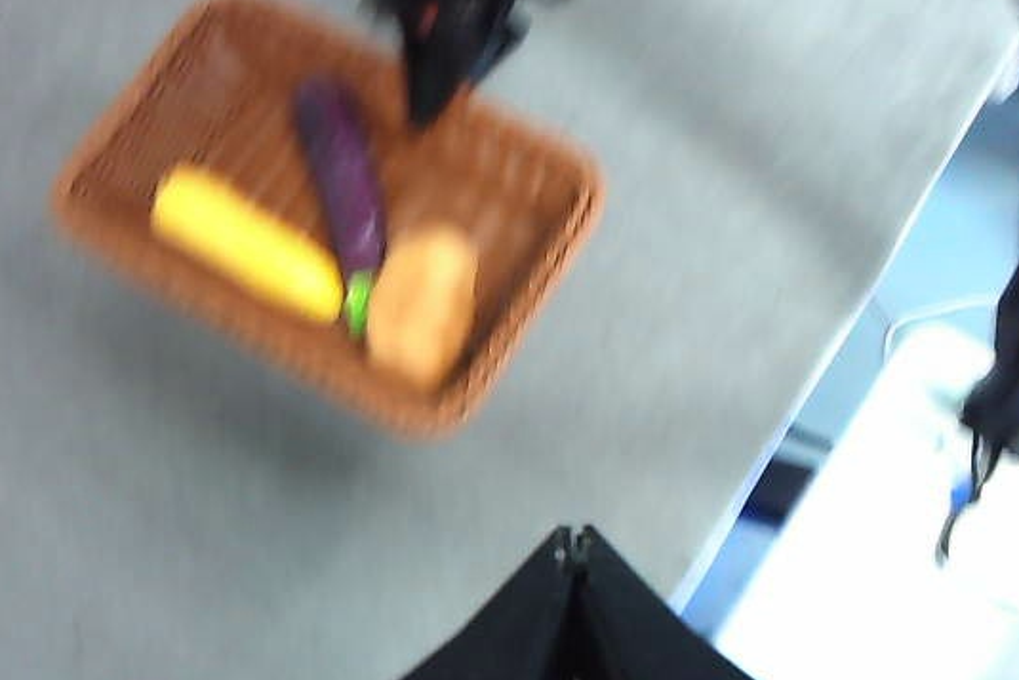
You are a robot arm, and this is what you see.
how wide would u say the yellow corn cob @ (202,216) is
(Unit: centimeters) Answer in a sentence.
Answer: To fit around the yellow corn cob @ (202,216), the fingers should spread 4.8 centimeters.
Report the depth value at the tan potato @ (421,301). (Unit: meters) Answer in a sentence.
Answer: The tan potato @ (421,301) has a depth from the camera of 0.515 meters.
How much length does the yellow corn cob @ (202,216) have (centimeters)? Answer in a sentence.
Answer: The estimated length of the yellow corn cob @ (202,216) is 12.8 centimeters.
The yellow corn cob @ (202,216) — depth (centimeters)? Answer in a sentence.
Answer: Relative to the camera, the yellow corn cob @ (202,216) sits at a depth of 52.7 centimeters.
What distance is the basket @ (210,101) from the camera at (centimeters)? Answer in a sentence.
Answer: The z-distance from the camera to the basket @ (210,101) is 57.3 centimeters.
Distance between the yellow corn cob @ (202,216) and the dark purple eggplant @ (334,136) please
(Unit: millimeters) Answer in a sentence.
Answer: The real-world distance between the yellow corn cob @ (202,216) and the dark purple eggplant @ (334,136) is approximately 100 millimeters.
